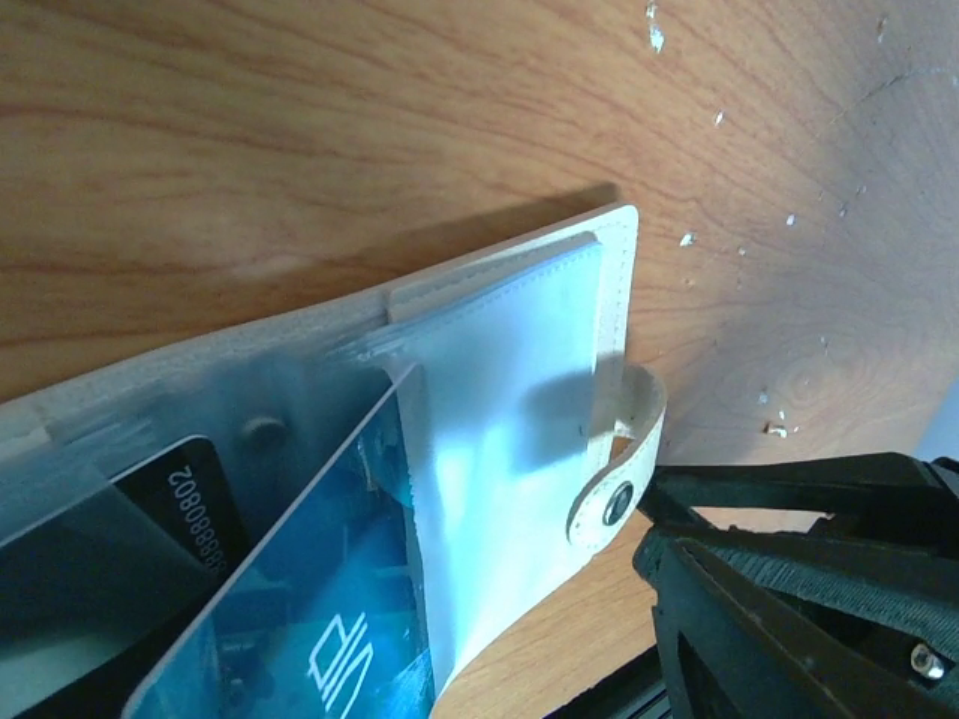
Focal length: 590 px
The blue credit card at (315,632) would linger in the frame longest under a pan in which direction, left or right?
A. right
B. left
B. left

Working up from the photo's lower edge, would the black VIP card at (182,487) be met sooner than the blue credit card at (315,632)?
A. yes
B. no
B. no

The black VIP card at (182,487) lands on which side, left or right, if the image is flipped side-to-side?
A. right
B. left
A. right

